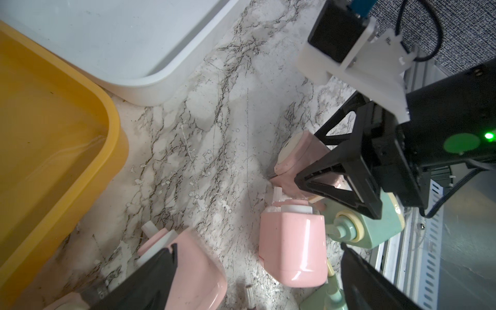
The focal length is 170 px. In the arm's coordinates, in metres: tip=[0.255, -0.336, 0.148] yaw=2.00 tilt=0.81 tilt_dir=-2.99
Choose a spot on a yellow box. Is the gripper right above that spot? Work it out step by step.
Yellow box: pixel (64, 152)
Spot straight below the gripper: (223, 232)
Error right in the picture ~ -0.182 m
Error up in the picture ~ 0.082 m
Picture right, in the arm's axes = (cos(yaw), sin(yaw)) = (cos(2.00), sin(2.00)) = (-0.416, 0.909)
Picture up, in the arm's axes = (-sin(yaw), cos(yaw)) = (-0.909, -0.416)
Move = error right * picture right + error up * picture up = -0.182 * (-0.416, 0.909) + 0.082 * (-0.909, -0.416) = (0.001, -0.200) m
Goal = tip + move = (0.255, -0.336) + (0.001, -0.200) = (0.256, -0.536) m
Distance to move = sqrt(0.001**2 + (-0.200)**2) = 0.200 m
Lined up (within 0.02 m)? 0.200 >= 0.02, so no
